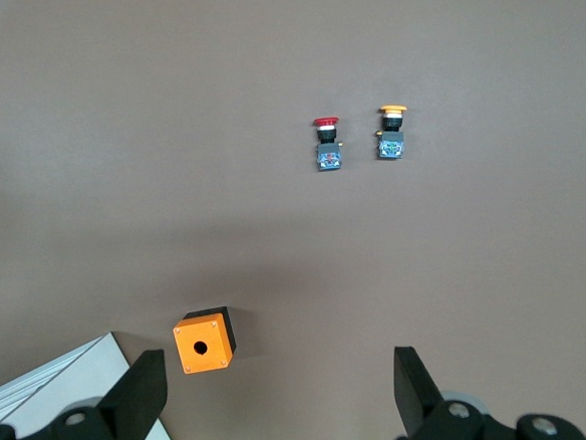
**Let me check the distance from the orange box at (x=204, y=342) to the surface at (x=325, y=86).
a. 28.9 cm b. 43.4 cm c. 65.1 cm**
b

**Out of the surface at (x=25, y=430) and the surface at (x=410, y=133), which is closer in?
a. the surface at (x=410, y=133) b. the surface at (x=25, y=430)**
b

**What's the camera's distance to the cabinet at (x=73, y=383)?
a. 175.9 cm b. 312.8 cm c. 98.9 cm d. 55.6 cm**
d

